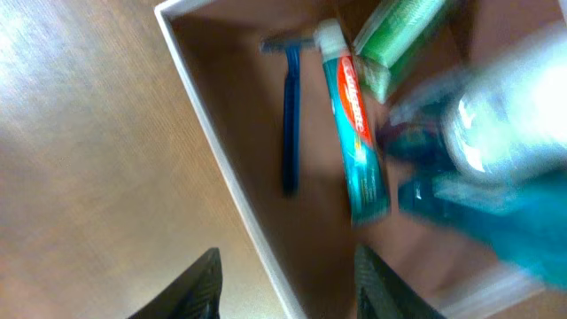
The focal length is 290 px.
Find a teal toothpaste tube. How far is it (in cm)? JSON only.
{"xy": [365, 185], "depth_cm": 22.4}
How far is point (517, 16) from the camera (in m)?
0.168
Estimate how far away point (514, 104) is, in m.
0.114
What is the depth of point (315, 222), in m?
0.229
